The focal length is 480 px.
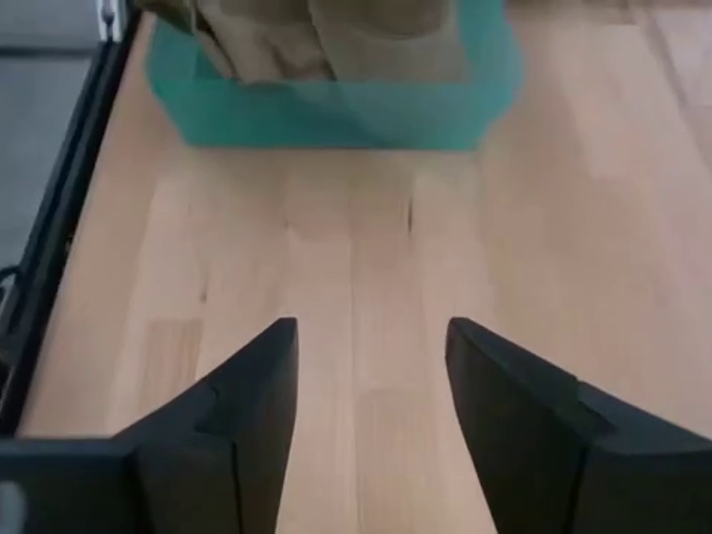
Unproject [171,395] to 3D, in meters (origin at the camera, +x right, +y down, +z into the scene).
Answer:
(-0.108, 0.075, 0.274)

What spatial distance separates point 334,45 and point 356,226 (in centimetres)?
12.0

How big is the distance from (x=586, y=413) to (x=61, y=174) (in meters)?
0.376

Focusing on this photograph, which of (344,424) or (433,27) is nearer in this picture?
(344,424)

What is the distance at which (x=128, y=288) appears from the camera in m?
0.302

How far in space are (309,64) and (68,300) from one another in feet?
0.714

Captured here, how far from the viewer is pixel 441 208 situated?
1.165 ft

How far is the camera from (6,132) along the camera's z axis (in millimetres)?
362

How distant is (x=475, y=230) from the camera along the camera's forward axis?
0.349 meters

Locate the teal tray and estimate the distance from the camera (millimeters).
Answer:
(337, 109), 345 millimeters

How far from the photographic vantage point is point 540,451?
72mm

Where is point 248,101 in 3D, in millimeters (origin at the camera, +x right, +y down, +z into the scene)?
(-77, -118, 335)

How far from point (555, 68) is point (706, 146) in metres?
0.137

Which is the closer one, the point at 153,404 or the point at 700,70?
the point at 153,404

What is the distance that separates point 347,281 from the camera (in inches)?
12.60

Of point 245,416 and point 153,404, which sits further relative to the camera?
point 153,404

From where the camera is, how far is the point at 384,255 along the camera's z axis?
33.1 centimetres

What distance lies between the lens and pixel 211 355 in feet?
0.942
